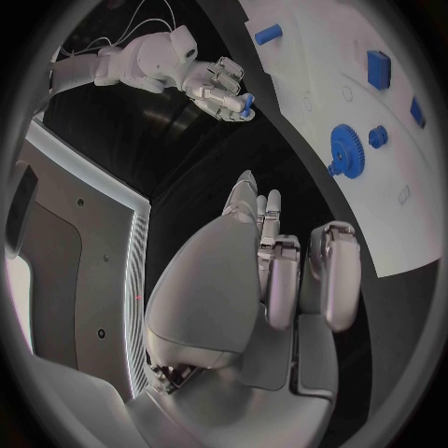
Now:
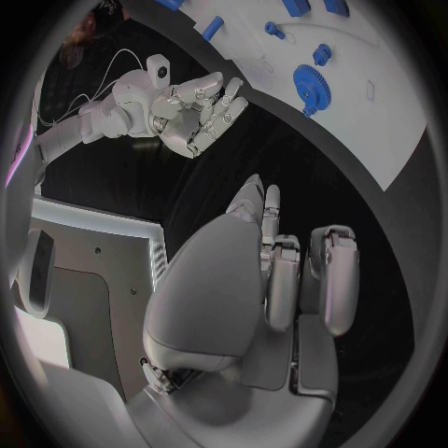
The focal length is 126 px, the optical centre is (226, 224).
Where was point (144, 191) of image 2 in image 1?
[141, 162]
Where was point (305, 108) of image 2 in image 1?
[331, 166]
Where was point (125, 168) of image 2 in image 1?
[129, 131]
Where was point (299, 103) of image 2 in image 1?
[327, 157]
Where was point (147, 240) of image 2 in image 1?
[131, 211]
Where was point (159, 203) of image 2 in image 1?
[153, 179]
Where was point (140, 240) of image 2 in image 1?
[125, 208]
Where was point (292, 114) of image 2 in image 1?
[313, 160]
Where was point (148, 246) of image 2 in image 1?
[132, 218]
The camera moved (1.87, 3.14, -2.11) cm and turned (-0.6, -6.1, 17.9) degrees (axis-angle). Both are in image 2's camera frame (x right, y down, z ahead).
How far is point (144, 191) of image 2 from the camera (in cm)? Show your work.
In image 1: (141, 162)
Lens distortion: too large to triangulate
Depth by eye ~ 118.1 cm
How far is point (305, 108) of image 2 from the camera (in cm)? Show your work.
In image 1: (331, 166)
Lens distortion: too large to triangulate
Depth by eye ~ 14.7 cm
